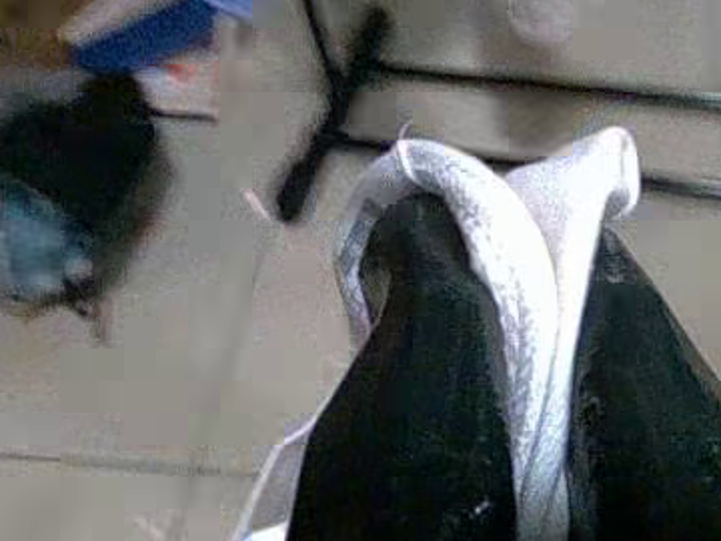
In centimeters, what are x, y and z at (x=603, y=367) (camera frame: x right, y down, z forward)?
(1.9, 0.8, 6.3)

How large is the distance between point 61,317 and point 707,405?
3.149 feet

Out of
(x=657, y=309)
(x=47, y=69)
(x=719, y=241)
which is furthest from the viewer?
(x=47, y=69)

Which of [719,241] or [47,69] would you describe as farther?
[47,69]

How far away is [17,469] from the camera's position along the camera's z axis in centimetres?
87.3

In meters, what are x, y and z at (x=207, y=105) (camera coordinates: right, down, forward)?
(-0.200, -0.219, 1.063)

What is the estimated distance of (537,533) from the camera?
2.56 inches

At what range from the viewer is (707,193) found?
2.742 feet

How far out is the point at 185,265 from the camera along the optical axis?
37.44 inches

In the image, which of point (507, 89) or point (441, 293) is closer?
point (441, 293)

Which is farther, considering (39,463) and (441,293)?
(39,463)

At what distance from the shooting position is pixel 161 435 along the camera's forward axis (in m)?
0.853

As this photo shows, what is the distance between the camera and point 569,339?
0.220ft

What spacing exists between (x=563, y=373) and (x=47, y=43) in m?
1.136

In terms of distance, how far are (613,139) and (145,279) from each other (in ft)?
2.952

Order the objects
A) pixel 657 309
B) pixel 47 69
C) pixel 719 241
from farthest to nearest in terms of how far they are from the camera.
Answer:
pixel 47 69 > pixel 719 241 > pixel 657 309

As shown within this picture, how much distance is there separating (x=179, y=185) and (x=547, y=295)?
98.8 centimetres

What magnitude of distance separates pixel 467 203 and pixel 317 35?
915 mm

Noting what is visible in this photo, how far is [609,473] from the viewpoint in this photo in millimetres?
59

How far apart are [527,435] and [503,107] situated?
949 mm

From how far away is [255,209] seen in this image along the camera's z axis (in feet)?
3.187

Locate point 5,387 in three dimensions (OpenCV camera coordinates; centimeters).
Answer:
(-37.9, 12.2, 92.4)

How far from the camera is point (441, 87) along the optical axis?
1.015m
